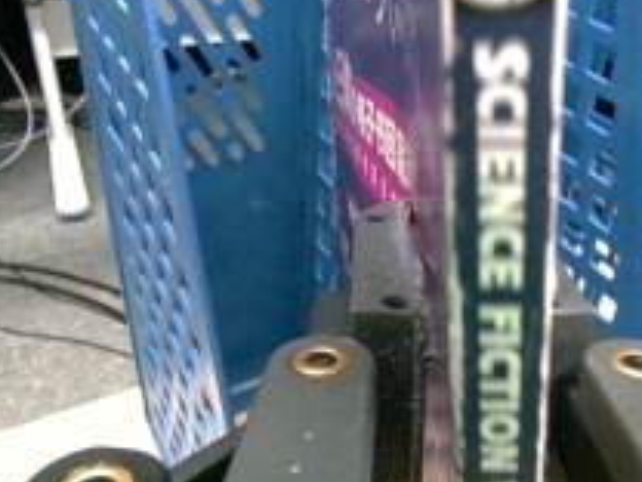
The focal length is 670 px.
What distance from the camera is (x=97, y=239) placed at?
153.5 centimetres

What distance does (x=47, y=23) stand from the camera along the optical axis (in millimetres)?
1633

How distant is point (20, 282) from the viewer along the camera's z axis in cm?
141.2

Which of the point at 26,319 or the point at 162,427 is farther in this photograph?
the point at 26,319

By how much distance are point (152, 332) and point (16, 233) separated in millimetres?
1424

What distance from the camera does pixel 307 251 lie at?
0.33 metres

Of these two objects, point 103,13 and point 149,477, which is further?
point 103,13

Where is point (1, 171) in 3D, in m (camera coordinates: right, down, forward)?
(-0.802, -0.177, 1.755)

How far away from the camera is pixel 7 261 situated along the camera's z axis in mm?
1464

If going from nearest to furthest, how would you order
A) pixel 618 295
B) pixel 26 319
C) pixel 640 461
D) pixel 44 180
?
pixel 640 461 → pixel 618 295 → pixel 26 319 → pixel 44 180

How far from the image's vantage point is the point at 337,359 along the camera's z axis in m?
0.07

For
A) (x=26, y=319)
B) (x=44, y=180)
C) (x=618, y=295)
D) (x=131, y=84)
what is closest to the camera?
(x=131, y=84)

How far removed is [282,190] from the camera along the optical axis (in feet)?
1.01

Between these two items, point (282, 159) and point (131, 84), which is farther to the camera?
point (282, 159)

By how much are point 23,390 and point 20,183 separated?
2.307ft

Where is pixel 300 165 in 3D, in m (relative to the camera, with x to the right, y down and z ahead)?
(-0.008, -0.034, 0.303)

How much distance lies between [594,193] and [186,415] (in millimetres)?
175

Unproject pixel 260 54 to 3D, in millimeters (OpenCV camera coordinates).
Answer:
(-23, -75, 268)

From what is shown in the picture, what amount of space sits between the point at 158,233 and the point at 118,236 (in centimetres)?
8.2

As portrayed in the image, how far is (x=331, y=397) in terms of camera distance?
0.07 metres

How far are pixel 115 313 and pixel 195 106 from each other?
1137 millimetres

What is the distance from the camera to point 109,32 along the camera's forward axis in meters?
0.19
